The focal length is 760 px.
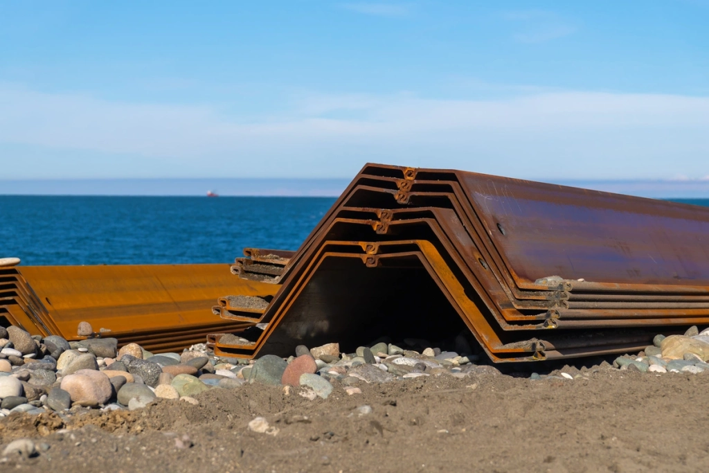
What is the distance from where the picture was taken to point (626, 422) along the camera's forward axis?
4543 millimetres

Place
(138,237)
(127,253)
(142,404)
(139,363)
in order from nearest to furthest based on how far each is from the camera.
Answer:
(142,404) → (139,363) → (127,253) → (138,237)

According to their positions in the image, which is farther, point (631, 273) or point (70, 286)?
point (70, 286)

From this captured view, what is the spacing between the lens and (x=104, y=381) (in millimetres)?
5004

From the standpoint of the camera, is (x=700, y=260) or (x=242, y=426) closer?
(x=242, y=426)

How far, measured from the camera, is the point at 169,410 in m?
4.55

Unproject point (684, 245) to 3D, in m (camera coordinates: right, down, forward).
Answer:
(3.67, 0.10, 8.50)

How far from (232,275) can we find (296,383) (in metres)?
5.29

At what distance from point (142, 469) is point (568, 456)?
213 centimetres

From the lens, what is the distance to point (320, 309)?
689 cm

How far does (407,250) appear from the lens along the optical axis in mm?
6016

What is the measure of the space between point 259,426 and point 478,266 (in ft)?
7.25

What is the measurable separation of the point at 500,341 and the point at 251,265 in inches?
106

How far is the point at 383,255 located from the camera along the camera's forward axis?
5.95 meters

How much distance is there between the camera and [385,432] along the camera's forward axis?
4336 mm

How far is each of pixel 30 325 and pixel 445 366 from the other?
407cm

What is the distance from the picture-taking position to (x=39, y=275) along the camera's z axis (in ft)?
27.4

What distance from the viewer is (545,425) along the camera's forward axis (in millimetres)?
4426

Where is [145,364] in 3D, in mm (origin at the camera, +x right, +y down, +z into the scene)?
(-1584, 969, 5781)

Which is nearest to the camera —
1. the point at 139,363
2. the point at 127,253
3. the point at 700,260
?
the point at 139,363

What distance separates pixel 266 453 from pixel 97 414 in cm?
117

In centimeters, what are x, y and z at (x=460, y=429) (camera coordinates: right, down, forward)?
(61, 111, 440)

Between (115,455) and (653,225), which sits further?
(653,225)
